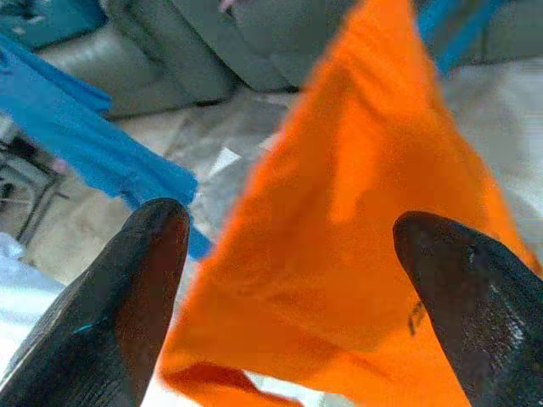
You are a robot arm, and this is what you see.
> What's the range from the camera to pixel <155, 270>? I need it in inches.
~2.9 inches
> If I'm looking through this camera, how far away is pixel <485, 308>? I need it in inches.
~2.6 inches
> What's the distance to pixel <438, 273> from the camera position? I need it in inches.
~3.3 inches
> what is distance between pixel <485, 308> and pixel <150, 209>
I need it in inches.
~3.1 inches
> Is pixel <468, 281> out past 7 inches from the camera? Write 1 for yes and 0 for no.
0
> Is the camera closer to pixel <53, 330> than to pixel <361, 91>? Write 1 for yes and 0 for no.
1
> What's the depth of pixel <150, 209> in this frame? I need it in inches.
~3.5 inches
